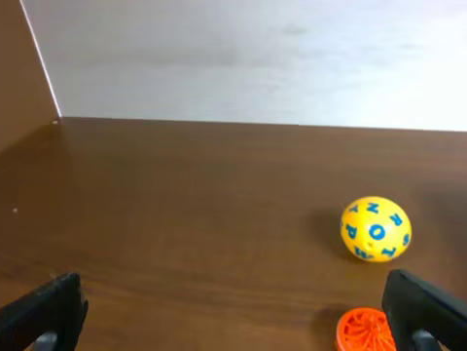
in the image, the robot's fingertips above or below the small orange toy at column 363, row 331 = above
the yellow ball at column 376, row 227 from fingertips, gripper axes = 127 mm to the right / 96 mm down / 167 mm forward
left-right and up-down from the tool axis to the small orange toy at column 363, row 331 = 95 mm to the right / 136 mm down
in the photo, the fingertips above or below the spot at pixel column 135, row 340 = above
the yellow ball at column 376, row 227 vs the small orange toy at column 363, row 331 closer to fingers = small orange toy
